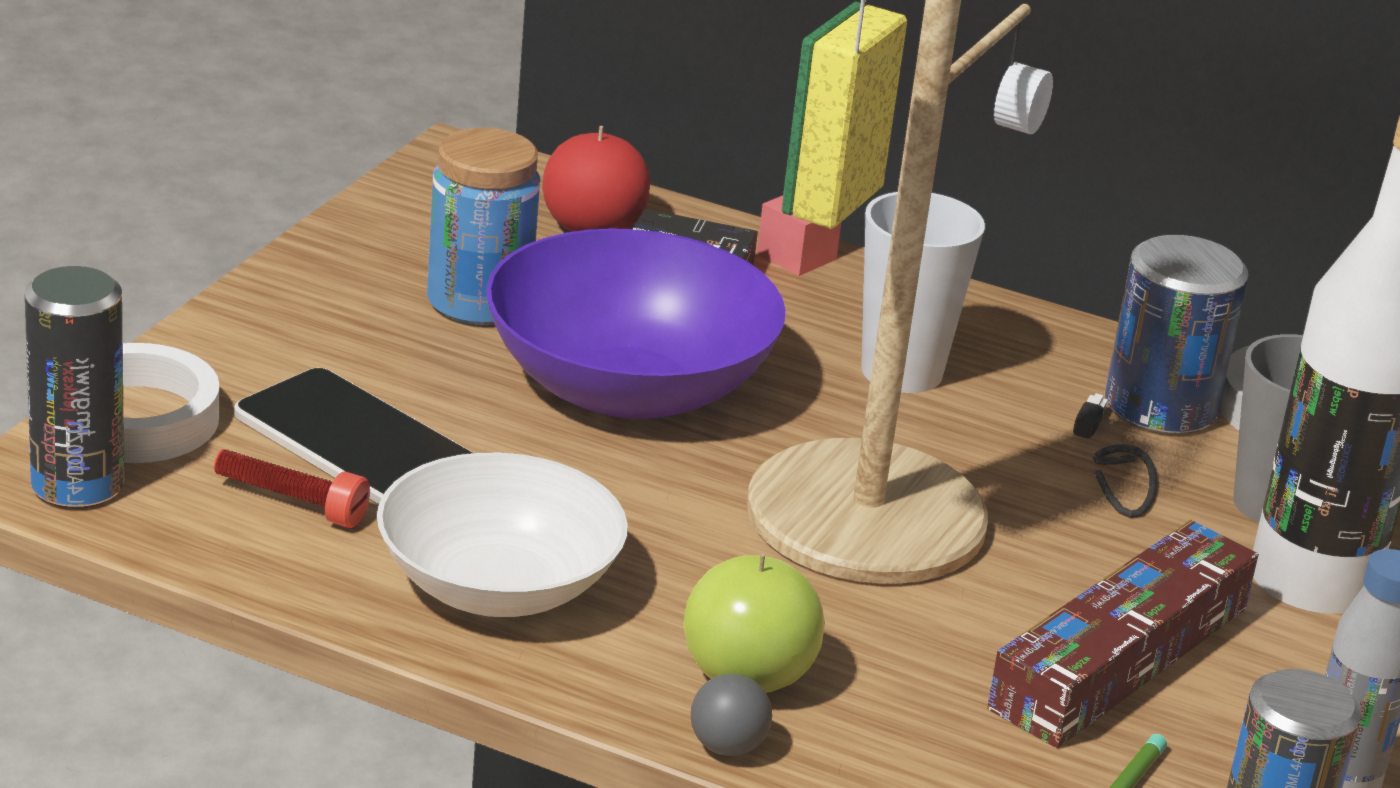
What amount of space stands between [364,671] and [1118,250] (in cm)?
78.7

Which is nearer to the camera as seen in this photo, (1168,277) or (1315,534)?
(1315,534)

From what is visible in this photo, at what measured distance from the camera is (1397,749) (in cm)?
153.0

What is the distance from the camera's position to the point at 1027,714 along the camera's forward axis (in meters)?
1.506

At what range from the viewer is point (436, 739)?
9.436ft

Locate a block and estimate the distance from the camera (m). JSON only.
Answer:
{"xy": [795, 240], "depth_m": 1.926}

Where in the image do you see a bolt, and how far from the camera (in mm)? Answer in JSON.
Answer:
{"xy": [333, 495], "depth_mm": 1601}

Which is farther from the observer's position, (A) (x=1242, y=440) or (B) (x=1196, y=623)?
(A) (x=1242, y=440)

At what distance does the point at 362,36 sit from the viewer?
14.302 feet

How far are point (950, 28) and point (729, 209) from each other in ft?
1.708

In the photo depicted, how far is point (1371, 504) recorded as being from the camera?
5.251ft

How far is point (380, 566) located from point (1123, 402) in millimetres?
507

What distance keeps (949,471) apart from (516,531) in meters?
0.275

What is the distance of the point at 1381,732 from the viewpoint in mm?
1461

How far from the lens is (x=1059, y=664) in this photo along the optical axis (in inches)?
58.96

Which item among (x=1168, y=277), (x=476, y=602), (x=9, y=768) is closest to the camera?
(x=476, y=602)

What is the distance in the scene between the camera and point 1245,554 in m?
1.608

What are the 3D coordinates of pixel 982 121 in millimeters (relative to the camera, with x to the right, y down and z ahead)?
(209, -202, 2075)

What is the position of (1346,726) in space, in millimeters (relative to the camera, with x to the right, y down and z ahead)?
(304, 156, 1319)
